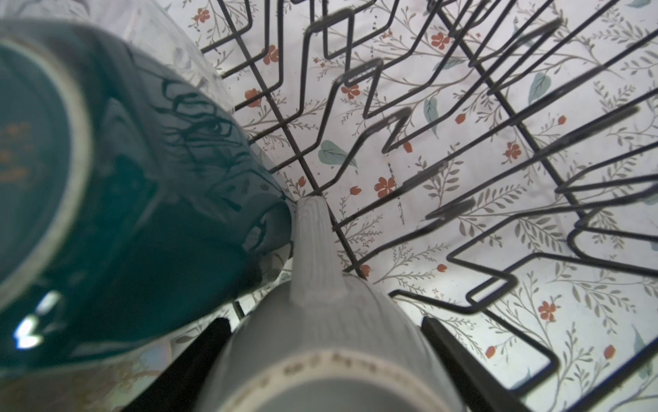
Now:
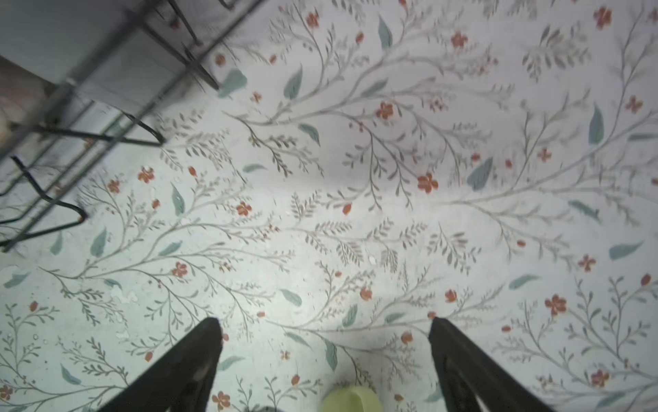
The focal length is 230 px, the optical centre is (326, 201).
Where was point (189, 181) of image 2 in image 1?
out of view
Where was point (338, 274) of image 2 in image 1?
out of view
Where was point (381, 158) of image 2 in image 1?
out of view
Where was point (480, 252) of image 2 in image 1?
out of view
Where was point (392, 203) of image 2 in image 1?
out of view
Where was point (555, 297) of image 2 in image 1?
out of view
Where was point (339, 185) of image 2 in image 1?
out of view
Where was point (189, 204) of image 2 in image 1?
out of view
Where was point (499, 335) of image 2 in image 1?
out of view
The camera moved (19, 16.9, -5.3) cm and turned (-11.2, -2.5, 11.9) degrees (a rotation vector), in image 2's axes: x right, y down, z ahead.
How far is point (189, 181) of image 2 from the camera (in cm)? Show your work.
Match in image 1: out of view, so can't triangulate
Depth ≈ 23.1 cm
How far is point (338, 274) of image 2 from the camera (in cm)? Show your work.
Match in image 1: out of view, so can't triangulate
Depth ≈ 22.7 cm
